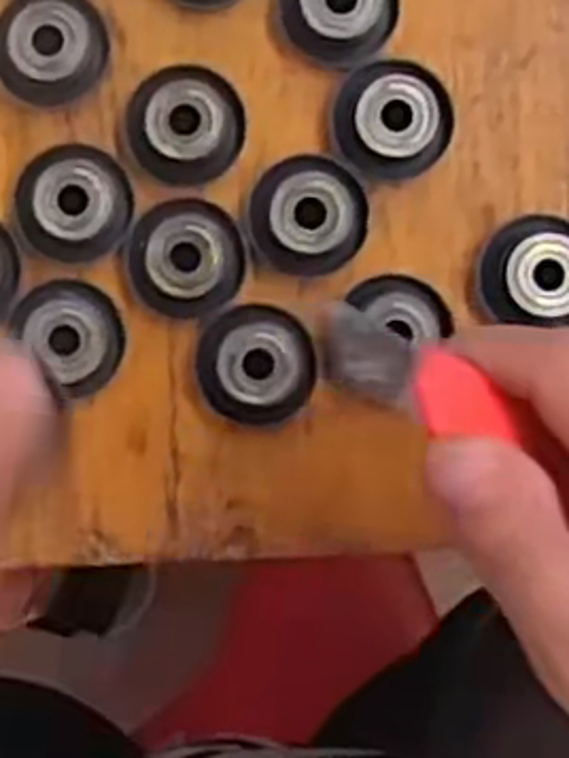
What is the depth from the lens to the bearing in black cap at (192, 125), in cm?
36.3
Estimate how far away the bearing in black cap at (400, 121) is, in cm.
36.2
